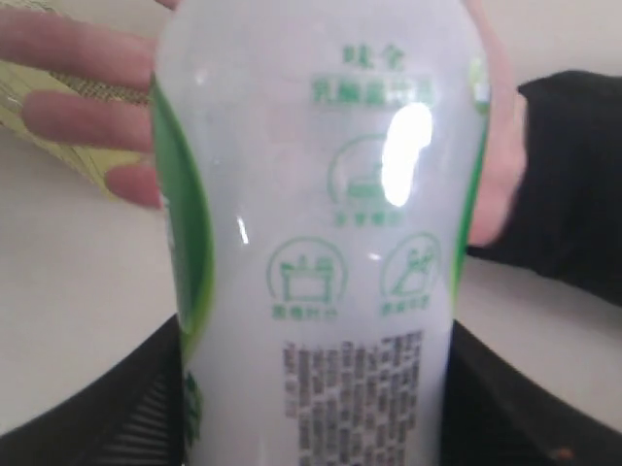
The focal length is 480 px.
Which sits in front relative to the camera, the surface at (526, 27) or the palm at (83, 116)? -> palm at (83, 116)
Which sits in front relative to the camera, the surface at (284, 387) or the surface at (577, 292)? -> surface at (284, 387)
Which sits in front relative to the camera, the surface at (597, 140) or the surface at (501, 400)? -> surface at (501, 400)
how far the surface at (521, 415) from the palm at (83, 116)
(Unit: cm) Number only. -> 13.7
